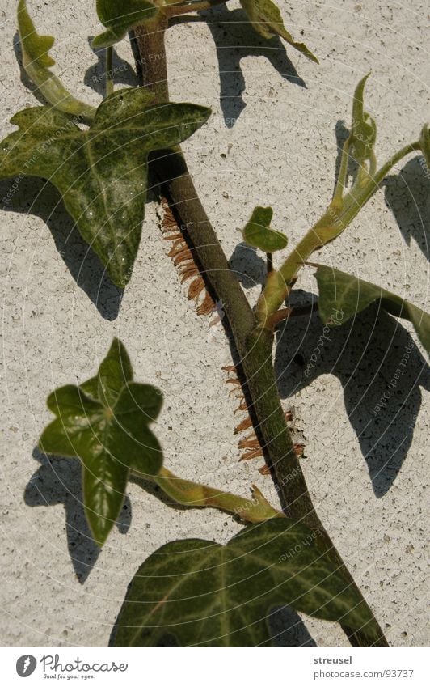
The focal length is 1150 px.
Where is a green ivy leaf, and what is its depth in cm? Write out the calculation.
Position in the image: (233, 589)
Opposite edges: (122, 608), (340, 574)
Span in pixels = sqrt((340 - 122)^2 + (608 - 574)^2) = 221 px
Actual span ≈ 4.2 cm
Depth = focal length * actual span / span in pixels = 1150 * 4.2 / 221 = 21.9 cm
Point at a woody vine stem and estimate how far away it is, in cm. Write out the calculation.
Position in the image: (241, 323)
Opposite edges: (134, 31), (357, 643)
Span in pixels = sqrt((357 - 134)^2 + (643 - 31)^2) = 651 px
Actual span ≈ 13.6 cm
Depth = focal length * actual span / span in pixels = 1150 * 13.6 / 651 = 24.0 cm
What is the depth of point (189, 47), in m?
0.256
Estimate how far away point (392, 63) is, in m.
0.274
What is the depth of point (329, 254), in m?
0.256
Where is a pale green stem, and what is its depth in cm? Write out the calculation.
Position in the image: (324, 231)
Opposite edges: (256, 312), (416, 141)
Span in pixels = sqrt((416 - 256)^2 + (312 - 141)^2) = 234 px
Actual span ≈ 5.1 cm
Depth = focal length * actual span / span in pixels = 1150 * 5.1 / 234 = 25.1 cm
